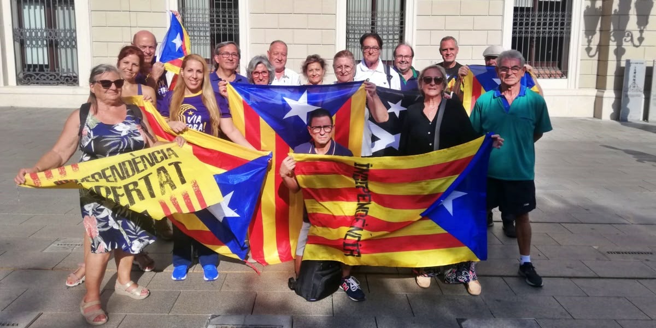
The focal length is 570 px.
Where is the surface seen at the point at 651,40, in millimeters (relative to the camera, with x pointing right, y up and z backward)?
(8236, 3148, -14547)

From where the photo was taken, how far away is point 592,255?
5234mm

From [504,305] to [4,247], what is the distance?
4320 millimetres

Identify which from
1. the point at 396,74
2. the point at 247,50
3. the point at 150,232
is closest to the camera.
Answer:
the point at 150,232

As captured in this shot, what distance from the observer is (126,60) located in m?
4.77

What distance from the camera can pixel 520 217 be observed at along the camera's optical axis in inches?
184

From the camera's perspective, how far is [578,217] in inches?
255

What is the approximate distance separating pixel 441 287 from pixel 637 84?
40.5ft

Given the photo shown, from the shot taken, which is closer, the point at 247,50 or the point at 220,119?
the point at 220,119

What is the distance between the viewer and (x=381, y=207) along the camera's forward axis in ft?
13.9

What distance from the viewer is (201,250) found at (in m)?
4.68

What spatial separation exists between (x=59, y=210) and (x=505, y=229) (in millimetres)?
4897

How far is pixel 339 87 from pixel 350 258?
1.67 metres

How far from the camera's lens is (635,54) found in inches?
574

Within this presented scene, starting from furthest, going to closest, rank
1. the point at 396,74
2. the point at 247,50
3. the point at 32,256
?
the point at 247,50 > the point at 396,74 > the point at 32,256

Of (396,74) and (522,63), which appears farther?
(396,74)

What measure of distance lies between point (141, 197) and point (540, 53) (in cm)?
1401

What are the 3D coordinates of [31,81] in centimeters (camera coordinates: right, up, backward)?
(-796, 222, -1535)

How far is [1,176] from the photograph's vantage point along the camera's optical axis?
25.9ft

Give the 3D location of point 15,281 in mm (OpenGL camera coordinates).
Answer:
(-2419, -911, -4422)

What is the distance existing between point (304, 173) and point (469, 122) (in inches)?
54.4

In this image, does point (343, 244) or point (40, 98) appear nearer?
point (343, 244)

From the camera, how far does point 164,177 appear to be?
13.1ft
